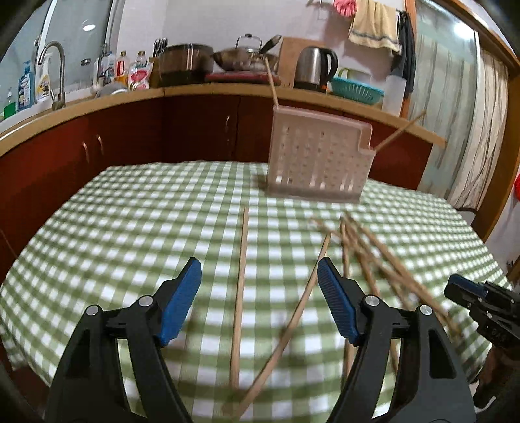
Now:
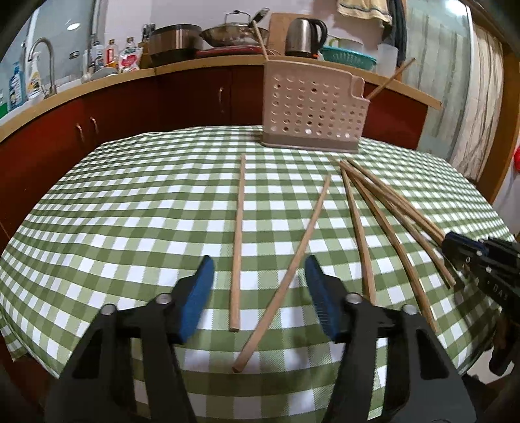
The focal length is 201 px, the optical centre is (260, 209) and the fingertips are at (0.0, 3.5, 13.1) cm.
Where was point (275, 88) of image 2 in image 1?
[283, 139]
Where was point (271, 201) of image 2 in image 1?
[271, 265]
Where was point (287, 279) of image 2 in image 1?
[281, 347]
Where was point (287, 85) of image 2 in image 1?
[295, 137]
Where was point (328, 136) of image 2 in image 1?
[331, 188]
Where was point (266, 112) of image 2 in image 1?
[273, 163]
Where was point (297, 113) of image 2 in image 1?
[302, 165]
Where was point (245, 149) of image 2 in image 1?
[249, 199]
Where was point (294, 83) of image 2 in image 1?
[302, 135]
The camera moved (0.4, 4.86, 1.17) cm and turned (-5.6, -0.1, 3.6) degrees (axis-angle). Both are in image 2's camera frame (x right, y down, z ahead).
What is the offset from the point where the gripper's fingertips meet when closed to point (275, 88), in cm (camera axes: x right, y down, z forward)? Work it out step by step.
Same point in image 1: (283, 139)
Lens distortion: too large to triangulate
Depth ≈ 26.3 cm
Right of the camera ≈ 2.3 cm
Down from the camera ≈ -18.2 cm
From the fingertips = (right, down, depth) - fingertips = (2.3, -18.2, 26.3) - (0.0, 3.5, 13.1) = (2.3, -21.7, 13.2) cm
Between the fingers? no
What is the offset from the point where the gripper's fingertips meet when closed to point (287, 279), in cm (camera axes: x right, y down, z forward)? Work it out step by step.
Same point in image 1: (281, 347)
Lens distortion: too large to triangulate
Depth ≈ 13.3 cm
Right of the camera ≈ 1.9 cm
Down from the camera ≈ 4.9 cm
From the fingertips = (right, down, depth) - fingertips = (1.9, 4.9, 13.3) - (0.0, 3.5, 13.1) = (1.9, 1.4, 0.2) cm
Between the fingers? maybe
